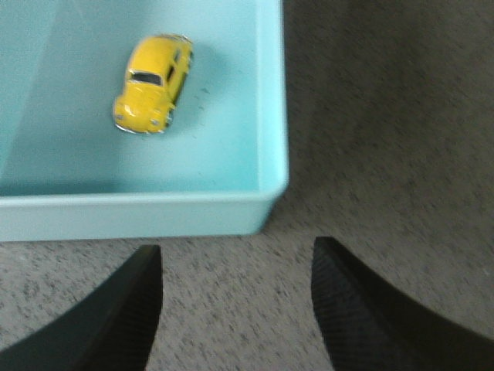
Q1. Does the yellow beetle measure less than 4 in from side to side?
A. No
B. Yes
A1. B

Q2. real length of the yellow beetle?
A. 3.7 in
B. 2.3 in
C. 6.1 in
A2. A

